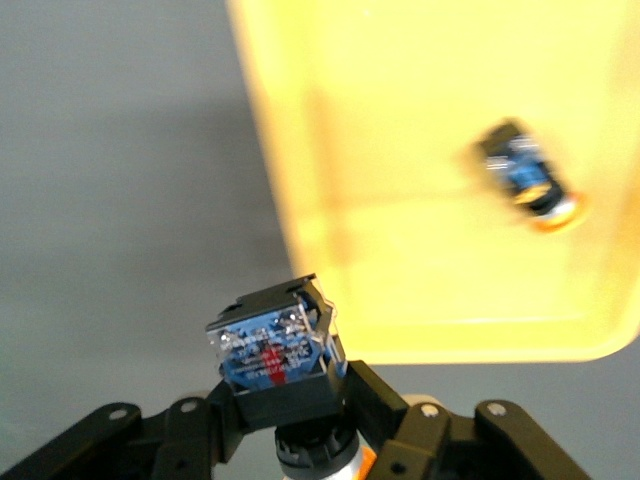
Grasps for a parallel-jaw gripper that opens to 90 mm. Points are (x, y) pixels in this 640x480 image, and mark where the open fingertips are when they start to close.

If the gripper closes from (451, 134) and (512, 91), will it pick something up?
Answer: No

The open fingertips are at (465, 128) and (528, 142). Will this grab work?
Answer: No

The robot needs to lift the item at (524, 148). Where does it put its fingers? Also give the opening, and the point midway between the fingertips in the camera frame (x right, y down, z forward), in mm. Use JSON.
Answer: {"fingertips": [[493, 197], [562, 150]], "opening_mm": 51, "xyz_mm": [140, -46, 265]}

